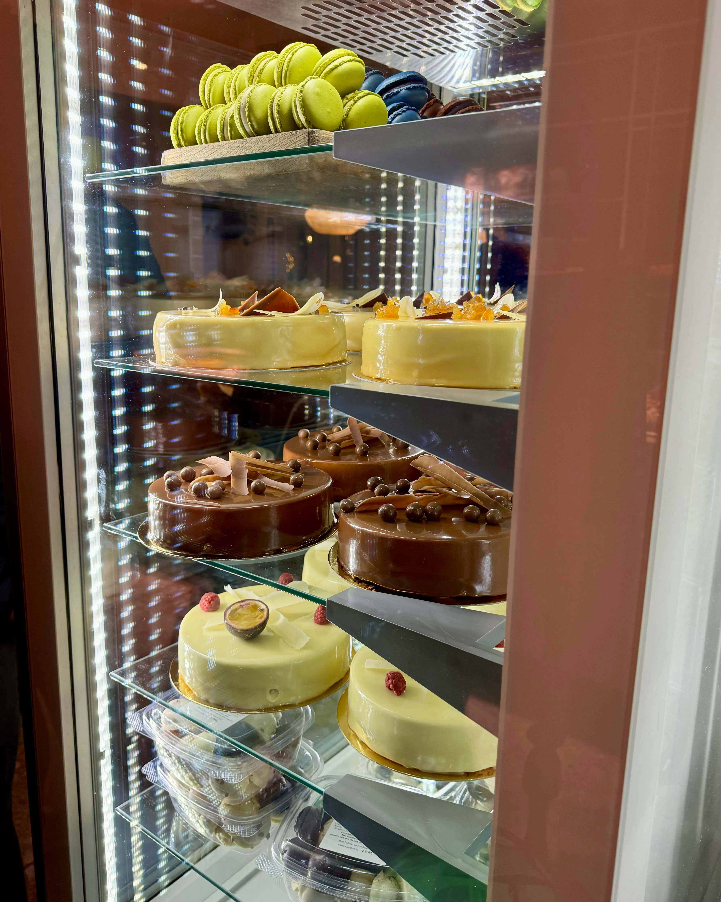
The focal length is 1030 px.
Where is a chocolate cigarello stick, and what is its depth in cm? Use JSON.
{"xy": [456, 482], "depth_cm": 92.0}
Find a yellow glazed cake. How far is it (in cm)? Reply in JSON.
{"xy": [250, 336], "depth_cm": 97.2}
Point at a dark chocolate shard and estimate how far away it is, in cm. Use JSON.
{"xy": [271, 304], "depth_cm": 100.9}
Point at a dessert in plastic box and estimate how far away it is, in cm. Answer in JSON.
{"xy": [217, 749], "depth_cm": 113.7}
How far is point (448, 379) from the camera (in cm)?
82.5
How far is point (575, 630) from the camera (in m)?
0.652
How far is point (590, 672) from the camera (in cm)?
65.0
